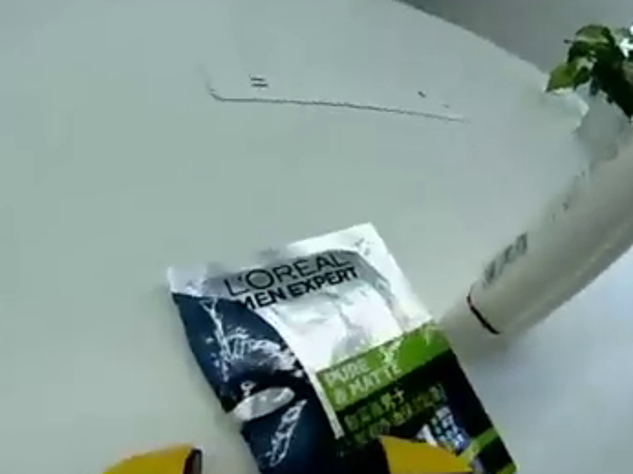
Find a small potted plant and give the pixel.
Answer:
(615, 63)

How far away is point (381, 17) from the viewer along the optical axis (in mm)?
651

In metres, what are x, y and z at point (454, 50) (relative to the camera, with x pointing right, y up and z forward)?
(0.288, 0.386, 0.693)

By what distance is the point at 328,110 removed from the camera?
12.09 inches

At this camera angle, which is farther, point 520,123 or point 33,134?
point 520,123

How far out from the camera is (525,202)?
0.344m

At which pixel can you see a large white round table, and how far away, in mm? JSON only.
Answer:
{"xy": [24, 194], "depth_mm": 158}

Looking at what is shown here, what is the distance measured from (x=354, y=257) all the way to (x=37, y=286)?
6.16 inches

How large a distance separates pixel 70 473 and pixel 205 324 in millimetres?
81

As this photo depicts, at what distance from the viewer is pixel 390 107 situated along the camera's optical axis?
0.357m

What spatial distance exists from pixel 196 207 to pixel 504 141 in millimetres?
395

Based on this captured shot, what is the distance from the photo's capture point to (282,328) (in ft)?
0.520

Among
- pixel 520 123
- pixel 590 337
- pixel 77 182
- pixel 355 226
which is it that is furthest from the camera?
pixel 520 123

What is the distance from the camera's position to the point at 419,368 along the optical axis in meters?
0.168

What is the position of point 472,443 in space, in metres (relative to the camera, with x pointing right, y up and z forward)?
(0.075, -0.094, 0.150)

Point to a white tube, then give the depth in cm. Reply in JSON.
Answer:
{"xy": [600, 204], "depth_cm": 10.9}

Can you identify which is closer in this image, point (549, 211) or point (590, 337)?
point (549, 211)

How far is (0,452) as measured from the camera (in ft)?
0.284

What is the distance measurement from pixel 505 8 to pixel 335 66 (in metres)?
2.504

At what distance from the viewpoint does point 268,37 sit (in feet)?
1.251

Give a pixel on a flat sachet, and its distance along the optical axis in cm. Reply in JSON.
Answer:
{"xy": [335, 405], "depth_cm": 14.3}
